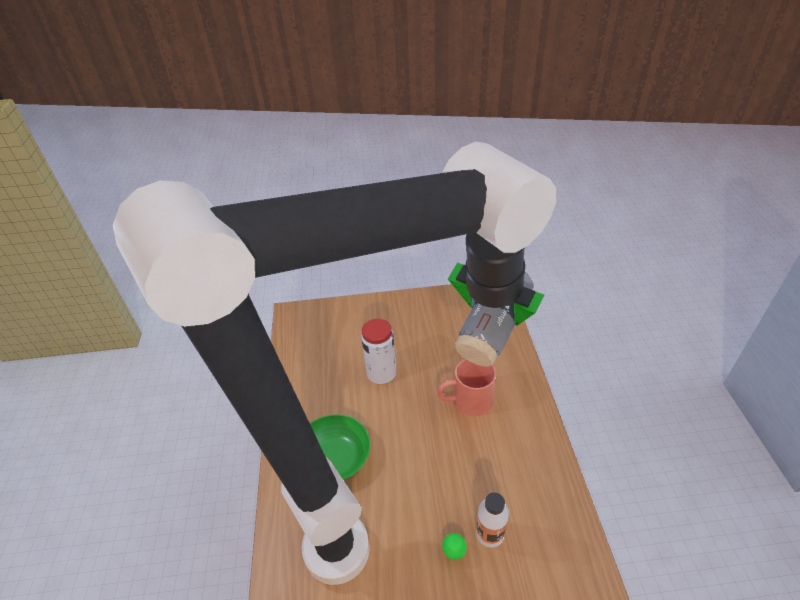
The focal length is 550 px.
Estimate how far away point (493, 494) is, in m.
0.850
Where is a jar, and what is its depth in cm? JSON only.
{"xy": [379, 351], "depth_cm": 107.7}
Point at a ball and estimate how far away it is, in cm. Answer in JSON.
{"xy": [454, 546], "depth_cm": 87.1}
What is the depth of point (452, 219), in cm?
50.9
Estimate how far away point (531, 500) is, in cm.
95.9
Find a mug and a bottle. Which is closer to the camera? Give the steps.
Mug: pixel (470, 396), depth ~ 104.5 cm
Bottle: pixel (492, 520), depth ~ 84.6 cm
Compare the depths: 84.6 < 104.5
Closer: bottle
